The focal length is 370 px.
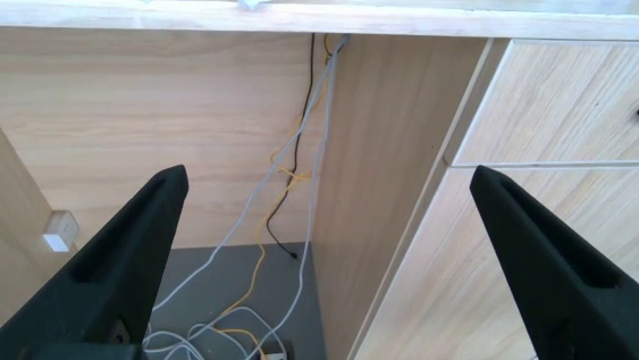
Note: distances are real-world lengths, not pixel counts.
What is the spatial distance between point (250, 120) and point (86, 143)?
38.1 cm

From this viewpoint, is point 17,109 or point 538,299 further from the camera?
point 17,109

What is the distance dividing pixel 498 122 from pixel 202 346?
3.060ft

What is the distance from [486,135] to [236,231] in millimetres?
903

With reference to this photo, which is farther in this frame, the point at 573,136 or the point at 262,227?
the point at 262,227

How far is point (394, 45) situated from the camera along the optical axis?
48.2cm

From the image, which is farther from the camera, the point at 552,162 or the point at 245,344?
the point at 245,344

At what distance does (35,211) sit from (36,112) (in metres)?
0.265

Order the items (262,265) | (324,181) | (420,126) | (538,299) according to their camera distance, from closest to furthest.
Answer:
(538,299), (420,126), (324,181), (262,265)

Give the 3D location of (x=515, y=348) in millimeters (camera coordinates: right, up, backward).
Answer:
(392, -339, -761)

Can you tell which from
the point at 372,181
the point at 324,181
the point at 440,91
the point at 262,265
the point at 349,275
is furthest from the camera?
the point at 262,265

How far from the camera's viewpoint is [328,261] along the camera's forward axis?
0.921 m

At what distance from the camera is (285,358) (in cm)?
97.2

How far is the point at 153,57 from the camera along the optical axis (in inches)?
28.58

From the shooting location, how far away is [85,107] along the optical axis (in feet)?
2.561

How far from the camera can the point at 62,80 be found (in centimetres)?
73.2

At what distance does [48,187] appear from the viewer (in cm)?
91.8

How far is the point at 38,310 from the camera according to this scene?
6.9 cm

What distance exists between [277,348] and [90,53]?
2.686 feet

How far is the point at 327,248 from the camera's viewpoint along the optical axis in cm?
93.1

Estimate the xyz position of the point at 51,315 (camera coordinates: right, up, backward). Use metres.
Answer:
(-0.051, -0.026, -0.068)

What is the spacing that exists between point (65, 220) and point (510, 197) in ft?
3.715

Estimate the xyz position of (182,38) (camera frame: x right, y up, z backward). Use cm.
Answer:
(-26.6, 27.1, -71.6)
